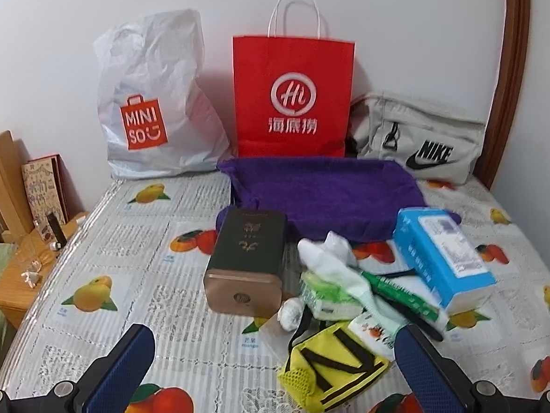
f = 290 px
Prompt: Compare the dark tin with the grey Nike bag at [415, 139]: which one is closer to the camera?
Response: The dark tin.

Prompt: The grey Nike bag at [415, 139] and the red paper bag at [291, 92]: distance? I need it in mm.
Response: 278 millimetres.

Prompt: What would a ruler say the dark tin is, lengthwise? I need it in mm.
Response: 131 millimetres.

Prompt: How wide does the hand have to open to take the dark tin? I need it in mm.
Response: 78 millimetres.

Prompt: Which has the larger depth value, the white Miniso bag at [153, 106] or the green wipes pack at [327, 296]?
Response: The white Miniso bag.

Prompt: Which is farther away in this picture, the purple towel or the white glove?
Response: The purple towel.

